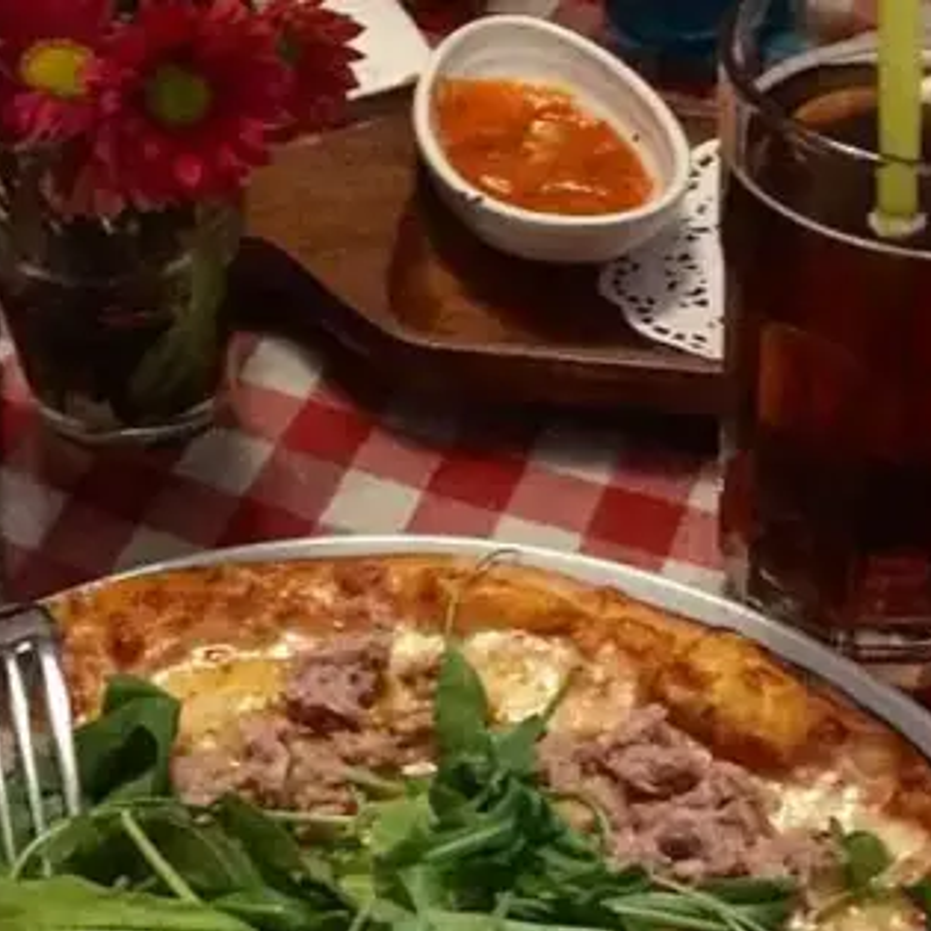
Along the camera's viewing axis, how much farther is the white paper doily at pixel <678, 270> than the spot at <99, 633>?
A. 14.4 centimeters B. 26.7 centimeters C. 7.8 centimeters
A. 14.4 centimeters
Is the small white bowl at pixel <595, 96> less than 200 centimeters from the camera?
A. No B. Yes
B. Yes
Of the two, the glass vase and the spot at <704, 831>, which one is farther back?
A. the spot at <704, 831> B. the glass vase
B. the glass vase
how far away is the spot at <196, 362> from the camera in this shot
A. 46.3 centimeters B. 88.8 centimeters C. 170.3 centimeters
B. 88.8 centimeters
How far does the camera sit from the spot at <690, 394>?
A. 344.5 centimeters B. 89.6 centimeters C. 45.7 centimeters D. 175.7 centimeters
B. 89.6 centimeters
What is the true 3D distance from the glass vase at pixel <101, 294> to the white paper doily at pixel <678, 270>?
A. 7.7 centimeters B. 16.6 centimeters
B. 16.6 centimeters
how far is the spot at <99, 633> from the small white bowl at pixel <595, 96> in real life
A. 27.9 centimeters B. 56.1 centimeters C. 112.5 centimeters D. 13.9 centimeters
A. 27.9 centimeters
